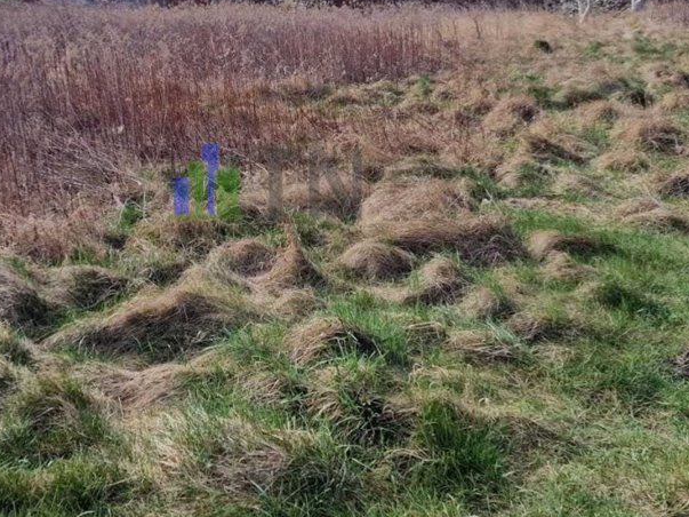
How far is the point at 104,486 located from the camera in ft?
8.27

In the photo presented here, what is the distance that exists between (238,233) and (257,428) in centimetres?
248

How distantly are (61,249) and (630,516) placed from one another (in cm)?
351

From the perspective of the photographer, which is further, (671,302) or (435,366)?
(671,302)

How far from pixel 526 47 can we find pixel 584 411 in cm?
1026

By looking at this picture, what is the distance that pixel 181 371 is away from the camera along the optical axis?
10.5ft

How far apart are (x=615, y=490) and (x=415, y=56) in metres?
9.05

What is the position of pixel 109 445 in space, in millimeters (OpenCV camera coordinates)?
(-911, 718, 2731)

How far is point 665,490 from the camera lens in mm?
2610

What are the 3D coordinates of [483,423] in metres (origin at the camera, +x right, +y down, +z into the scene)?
(0.53, 0.63, 2.89)

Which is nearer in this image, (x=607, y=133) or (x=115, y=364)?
(x=115, y=364)

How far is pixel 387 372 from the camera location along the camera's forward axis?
321 centimetres

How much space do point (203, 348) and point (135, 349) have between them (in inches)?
13.7

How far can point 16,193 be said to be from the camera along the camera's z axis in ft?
16.4

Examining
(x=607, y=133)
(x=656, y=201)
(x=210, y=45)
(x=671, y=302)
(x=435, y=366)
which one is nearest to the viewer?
(x=435, y=366)

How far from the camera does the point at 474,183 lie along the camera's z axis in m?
5.95

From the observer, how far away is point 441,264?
4262 mm

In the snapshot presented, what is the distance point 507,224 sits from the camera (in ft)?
16.3

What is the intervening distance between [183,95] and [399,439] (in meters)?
5.37

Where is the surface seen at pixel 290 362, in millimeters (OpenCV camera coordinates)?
(-252, 465, 3285)

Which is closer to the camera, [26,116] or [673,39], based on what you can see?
[26,116]

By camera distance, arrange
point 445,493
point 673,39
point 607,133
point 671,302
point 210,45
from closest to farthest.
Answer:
1. point 445,493
2. point 671,302
3. point 607,133
4. point 210,45
5. point 673,39

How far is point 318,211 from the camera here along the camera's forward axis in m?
5.42
